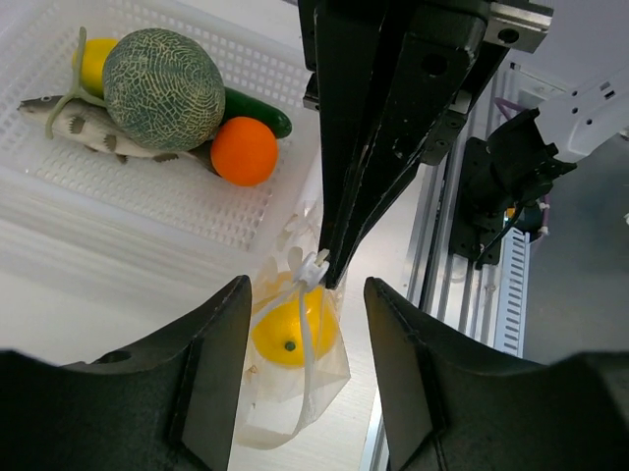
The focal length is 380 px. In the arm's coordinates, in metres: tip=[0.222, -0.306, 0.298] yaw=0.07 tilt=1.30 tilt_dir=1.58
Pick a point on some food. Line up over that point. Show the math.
Food: at (246, 149)
Going straight down, the gripper lands at: (280, 333)
Offset right in the picture ≈ -0.032 m
Offset up in the picture ≈ 0.213 m
Picture right, in the arm's axes = (cos(yaw), sin(yaw)) = (cos(0.07), sin(0.07)) = (0.998, 0.070)
Picture up, in the arm's axes = (-sin(yaw), cos(yaw)) = (-0.070, 0.998)
Move = offset right × picture right + offset up × picture up = -0.032 × (0.998, 0.070) + 0.213 × (-0.070, 0.998) = (-0.047, 0.210) m
Target = tip + move = (0.222, -0.306) + (-0.047, 0.210) = (0.175, -0.096) m
Distance to move = √((-0.047)² + 0.210²) = 0.215 m
Already lined up (within 0.02 m)? 0.215 ≥ 0.02, so no
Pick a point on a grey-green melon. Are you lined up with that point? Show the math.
Grey-green melon: at (162, 82)
Going straight down, the gripper lands at: (280, 333)
Offset right in the picture ≈ -0.113 m
Offset up in the picture ≈ 0.229 m
Picture right, in the arm's axes = (cos(yaw), sin(yaw)) = (cos(0.07), sin(0.07)) = (0.998, 0.070)
Picture up, in the arm's axes = (-sin(yaw), cos(yaw)) = (-0.070, 0.998)
Move = offset right × picture right + offset up × picture up = -0.113 × (0.998, 0.070) + 0.229 × (-0.070, 0.998) = (-0.129, 0.221) m
Target = tip + move = (0.222, -0.306) + (-0.129, 0.221) = (0.093, -0.085) m
Distance to move = √((-0.129)² + 0.221²) = 0.256 m
Lined up (within 0.02 m)? 0.256 ≥ 0.02, so no
